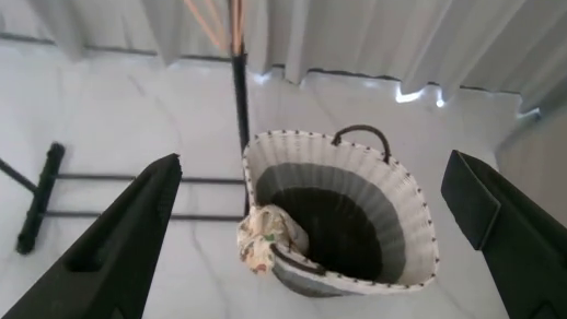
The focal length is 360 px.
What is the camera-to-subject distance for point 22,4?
1397 millimetres

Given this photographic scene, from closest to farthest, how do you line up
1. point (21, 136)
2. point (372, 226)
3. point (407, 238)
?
point (407, 238)
point (372, 226)
point (21, 136)

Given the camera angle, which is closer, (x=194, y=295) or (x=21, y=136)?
(x=194, y=295)

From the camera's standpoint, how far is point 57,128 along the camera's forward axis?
4.488 ft

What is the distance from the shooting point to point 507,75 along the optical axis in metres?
1.505

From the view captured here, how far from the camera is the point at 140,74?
151.3 cm

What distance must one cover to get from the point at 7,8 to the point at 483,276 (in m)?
2.060

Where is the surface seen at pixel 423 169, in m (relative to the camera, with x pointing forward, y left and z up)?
(1.404, -0.555, -0.042)

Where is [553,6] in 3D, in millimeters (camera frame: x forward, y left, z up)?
(1193, -910, 519)

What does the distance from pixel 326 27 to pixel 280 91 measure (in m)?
0.320

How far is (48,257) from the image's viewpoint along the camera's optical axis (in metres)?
1.137

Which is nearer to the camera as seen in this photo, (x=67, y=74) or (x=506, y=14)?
(x=506, y=14)

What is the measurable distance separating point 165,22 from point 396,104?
1.006 m

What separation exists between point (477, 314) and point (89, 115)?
5.234ft

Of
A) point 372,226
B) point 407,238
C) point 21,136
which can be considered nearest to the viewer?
point 407,238

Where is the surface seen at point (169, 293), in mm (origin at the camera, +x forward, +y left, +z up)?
(1116, 365, -428)

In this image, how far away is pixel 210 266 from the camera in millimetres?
1166

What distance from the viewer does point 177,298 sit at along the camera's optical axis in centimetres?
111.1

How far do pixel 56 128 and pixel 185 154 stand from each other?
0.515 m

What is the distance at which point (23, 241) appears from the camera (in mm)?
1122

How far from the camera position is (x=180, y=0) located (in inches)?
52.24

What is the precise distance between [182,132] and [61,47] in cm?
61.7
